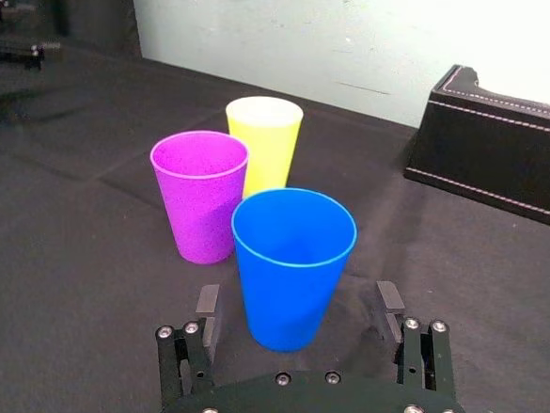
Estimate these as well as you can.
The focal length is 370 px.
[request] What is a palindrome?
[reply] A palindrome is a word or phrase that reads the same forwards and backwards, such as "level".
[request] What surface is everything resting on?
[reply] A dark, cloth-like surface
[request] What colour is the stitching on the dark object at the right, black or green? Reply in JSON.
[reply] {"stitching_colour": "neither; it is pale, whitish-pink"}
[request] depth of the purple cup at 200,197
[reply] Around 229 mm
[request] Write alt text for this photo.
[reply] Three colourful cups stand close together in front of an open black robot gripper.
